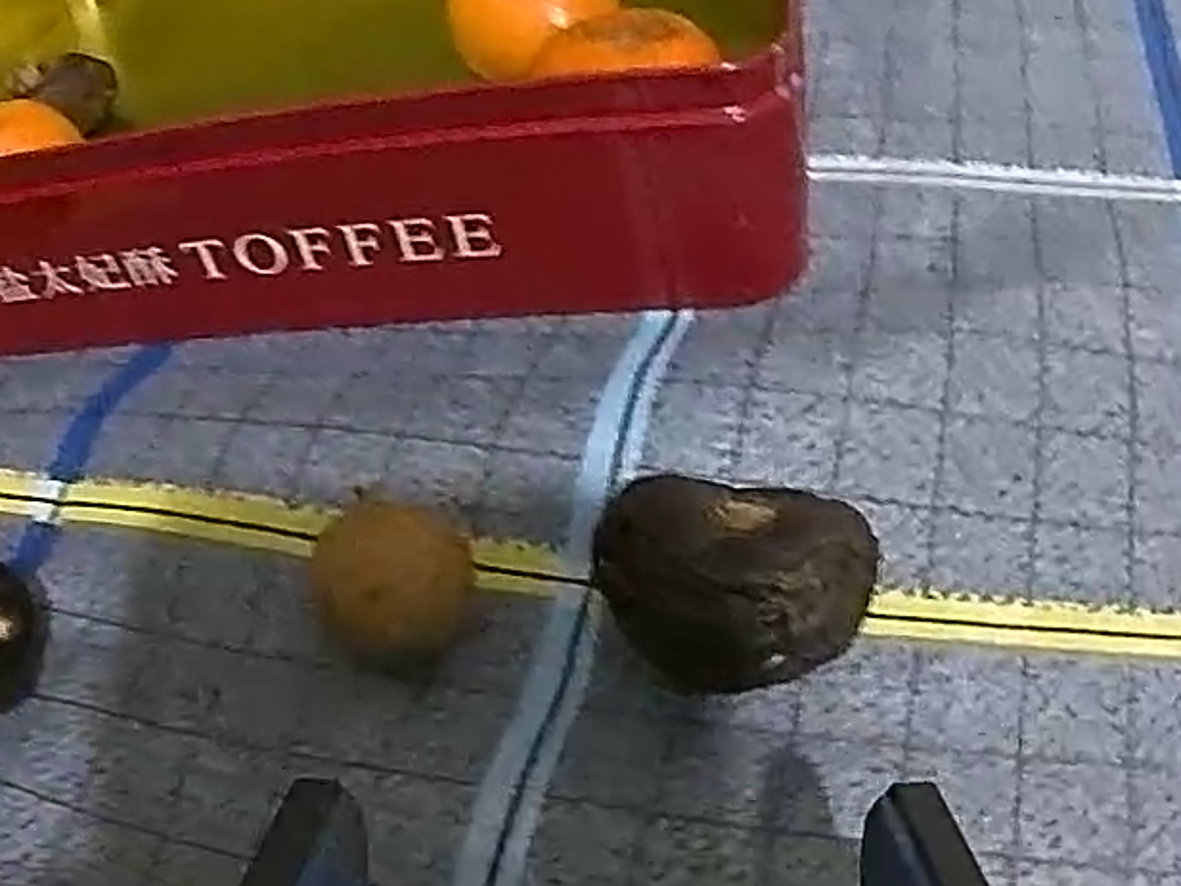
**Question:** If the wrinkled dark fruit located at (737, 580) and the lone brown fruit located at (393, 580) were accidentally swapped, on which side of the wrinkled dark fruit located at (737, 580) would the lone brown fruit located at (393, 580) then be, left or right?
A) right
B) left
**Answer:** A

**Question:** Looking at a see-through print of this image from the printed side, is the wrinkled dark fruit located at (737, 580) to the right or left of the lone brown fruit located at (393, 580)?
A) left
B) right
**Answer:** B

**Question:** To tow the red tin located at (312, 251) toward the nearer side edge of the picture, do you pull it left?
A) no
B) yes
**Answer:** B

